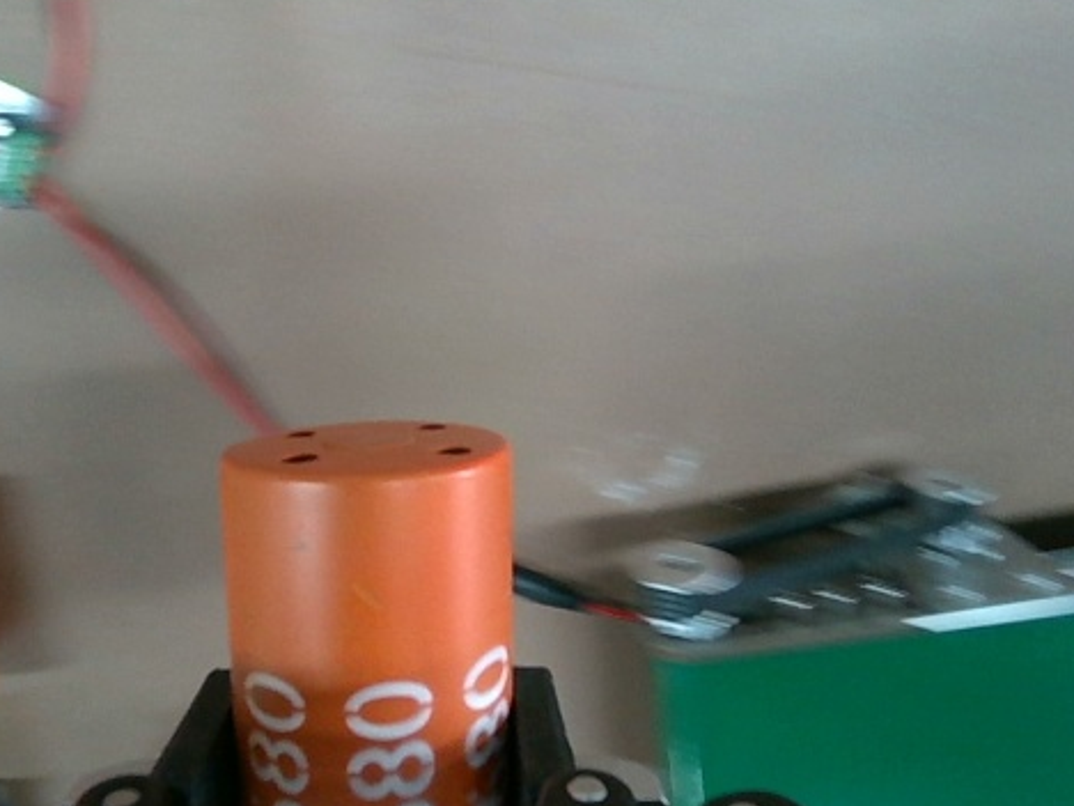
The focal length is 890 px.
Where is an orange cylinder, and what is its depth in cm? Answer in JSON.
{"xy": [366, 529], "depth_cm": 11.6}
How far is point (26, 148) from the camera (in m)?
0.280
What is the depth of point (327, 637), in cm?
11.9
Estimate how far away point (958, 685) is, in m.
0.277
